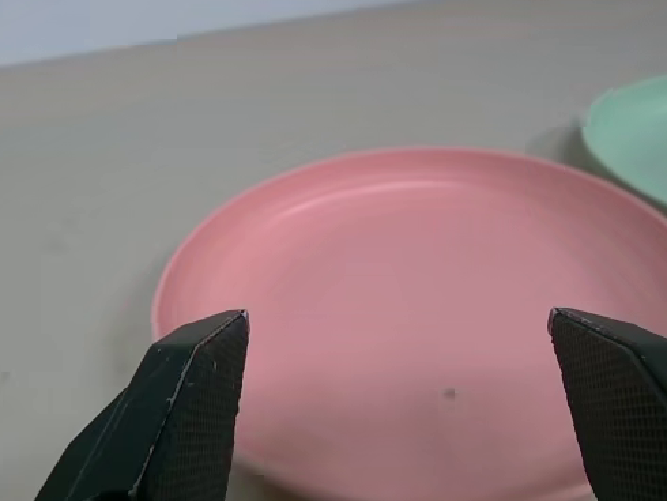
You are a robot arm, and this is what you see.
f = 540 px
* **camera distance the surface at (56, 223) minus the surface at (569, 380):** 0.192 m.
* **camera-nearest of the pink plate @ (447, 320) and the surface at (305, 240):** The pink plate @ (447, 320).
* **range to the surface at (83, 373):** 0.194 m.
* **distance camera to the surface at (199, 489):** 0.073 m.
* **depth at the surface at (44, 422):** 0.178 m.
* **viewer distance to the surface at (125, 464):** 0.060 m.
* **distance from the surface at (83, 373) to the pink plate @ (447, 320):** 0.134 m.
